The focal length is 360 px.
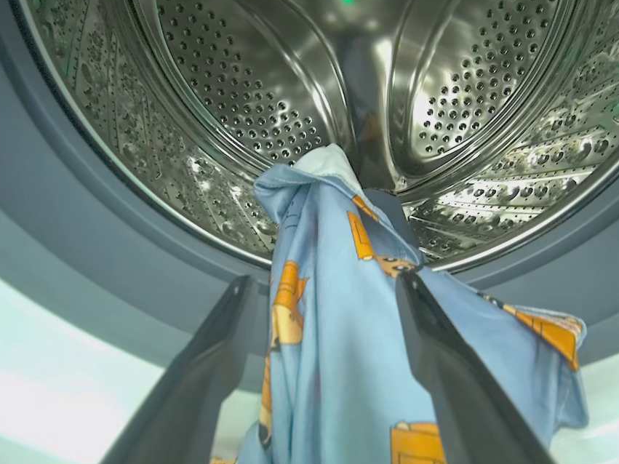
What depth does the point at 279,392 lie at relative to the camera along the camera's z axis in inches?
6.24

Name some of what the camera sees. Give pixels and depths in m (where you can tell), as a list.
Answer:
- steel drum (236,76)
- clothes (337,374): 0.140 m

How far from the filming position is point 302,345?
15.9 centimetres

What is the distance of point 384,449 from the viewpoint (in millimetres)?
123

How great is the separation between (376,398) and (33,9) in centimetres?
20.2

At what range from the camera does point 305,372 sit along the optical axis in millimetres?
152

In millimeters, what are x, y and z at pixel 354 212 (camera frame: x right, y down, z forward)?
(24, -10, 185)

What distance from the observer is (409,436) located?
4.78 inches

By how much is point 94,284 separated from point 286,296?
78 mm

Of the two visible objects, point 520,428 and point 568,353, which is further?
point 568,353

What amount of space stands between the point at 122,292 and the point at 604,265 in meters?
0.213

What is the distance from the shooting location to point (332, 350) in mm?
145

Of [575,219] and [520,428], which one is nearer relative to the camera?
[520,428]

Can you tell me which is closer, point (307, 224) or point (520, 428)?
point (520, 428)

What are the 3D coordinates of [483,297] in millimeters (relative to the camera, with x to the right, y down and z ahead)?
(74, 28, 145)

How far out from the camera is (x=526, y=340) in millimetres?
131

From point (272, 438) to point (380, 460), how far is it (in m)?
0.055

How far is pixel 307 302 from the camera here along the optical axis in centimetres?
16.6
